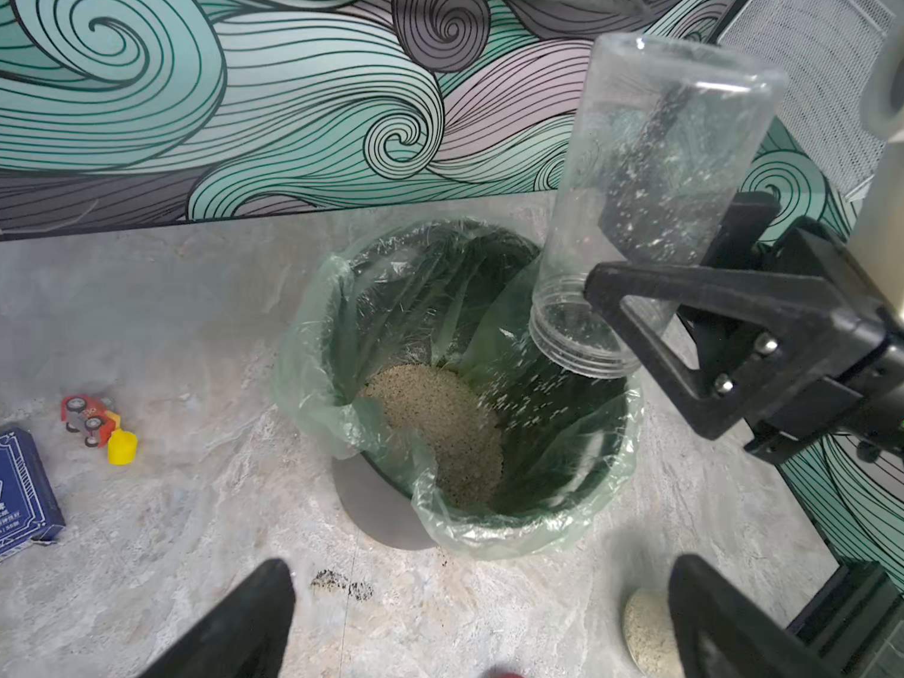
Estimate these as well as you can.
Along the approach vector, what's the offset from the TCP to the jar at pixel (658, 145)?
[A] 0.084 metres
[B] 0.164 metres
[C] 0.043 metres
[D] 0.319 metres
[A] 0.084 metres
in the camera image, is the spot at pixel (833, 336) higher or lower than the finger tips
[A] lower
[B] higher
[B] higher
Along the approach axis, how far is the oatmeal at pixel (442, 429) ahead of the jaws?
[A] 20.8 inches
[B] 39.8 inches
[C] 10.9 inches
[C] 10.9 inches
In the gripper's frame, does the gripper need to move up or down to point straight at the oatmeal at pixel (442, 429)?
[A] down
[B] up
[A] down
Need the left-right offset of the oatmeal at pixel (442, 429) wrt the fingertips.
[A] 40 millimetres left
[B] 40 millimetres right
[A] 40 millimetres left
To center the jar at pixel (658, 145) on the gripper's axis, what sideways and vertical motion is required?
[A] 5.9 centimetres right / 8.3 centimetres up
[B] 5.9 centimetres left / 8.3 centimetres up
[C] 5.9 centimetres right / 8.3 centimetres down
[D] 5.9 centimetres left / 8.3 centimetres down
[A] 5.9 centimetres right / 8.3 centimetres up
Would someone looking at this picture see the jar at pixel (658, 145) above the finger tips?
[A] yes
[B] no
[A] yes
